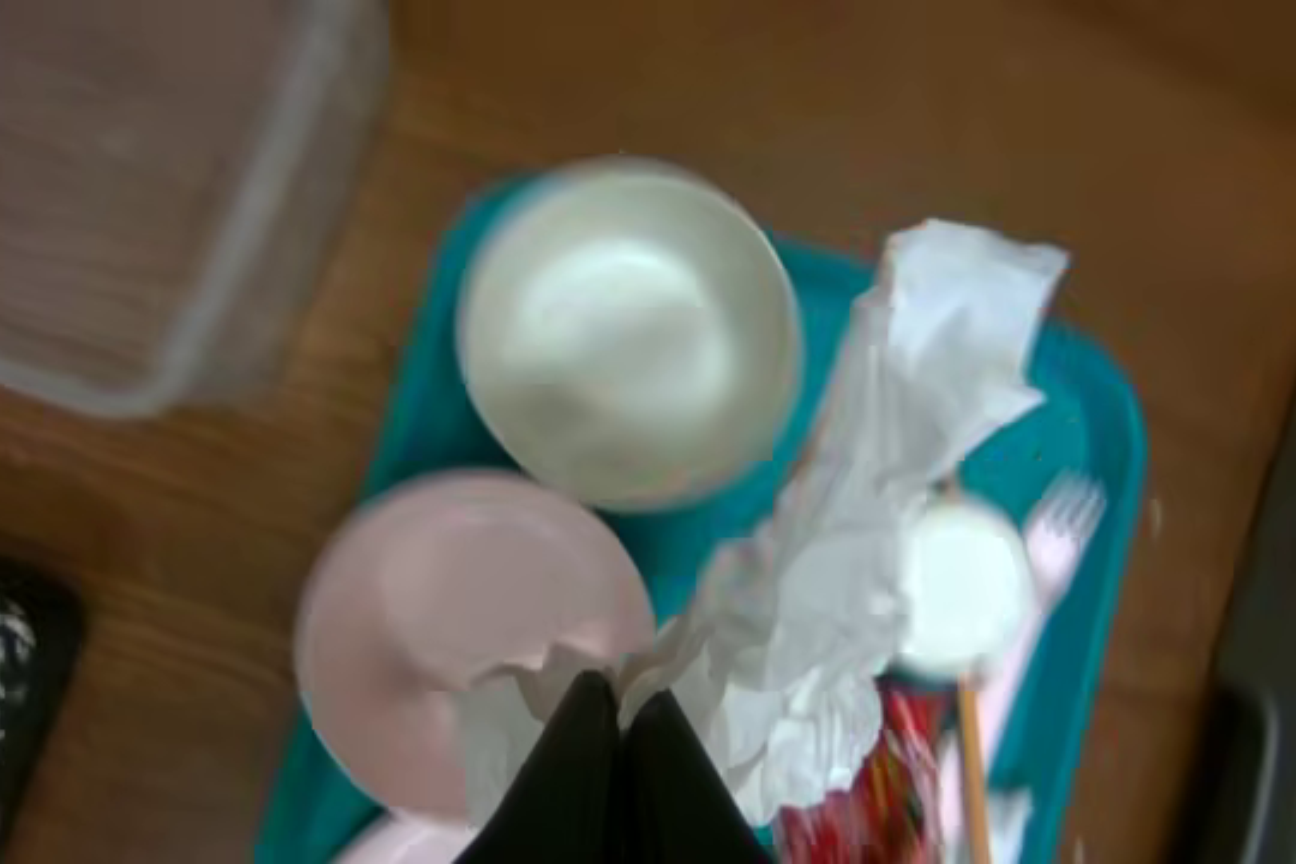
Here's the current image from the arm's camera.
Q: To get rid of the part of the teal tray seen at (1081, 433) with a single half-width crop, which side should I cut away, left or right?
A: right
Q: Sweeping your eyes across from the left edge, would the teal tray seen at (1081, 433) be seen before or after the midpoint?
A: after
